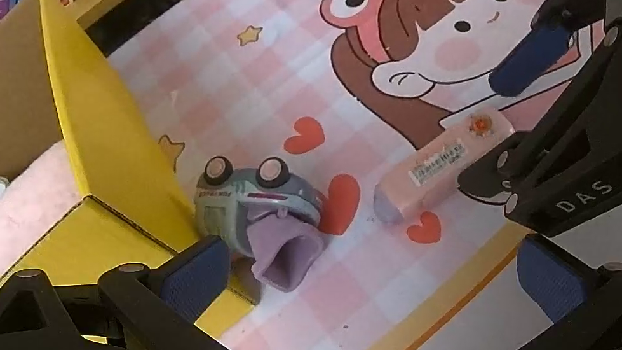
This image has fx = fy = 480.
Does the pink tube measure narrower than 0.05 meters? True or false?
true
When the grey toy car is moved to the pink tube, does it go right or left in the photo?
right
